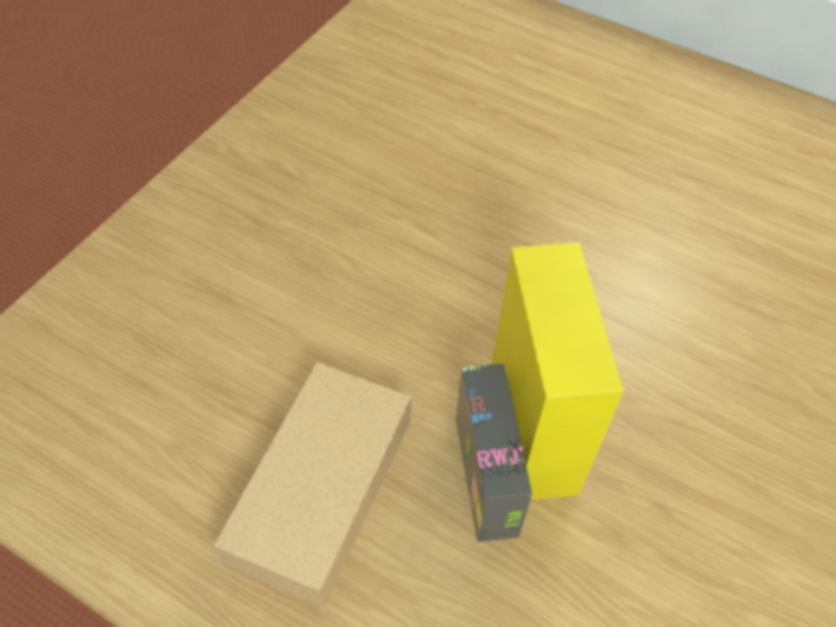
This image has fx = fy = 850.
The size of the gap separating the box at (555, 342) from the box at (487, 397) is 0.004m.
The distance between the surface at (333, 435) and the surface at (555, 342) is 0.220m.
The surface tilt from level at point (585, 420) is 90°.
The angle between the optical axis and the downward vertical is 36°.
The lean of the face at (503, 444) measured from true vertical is 90°.
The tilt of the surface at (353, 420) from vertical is 90°.
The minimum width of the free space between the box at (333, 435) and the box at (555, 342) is 0.084m.
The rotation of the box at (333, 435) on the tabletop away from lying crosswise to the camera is 68°.
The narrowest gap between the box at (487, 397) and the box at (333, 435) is 0.042m.
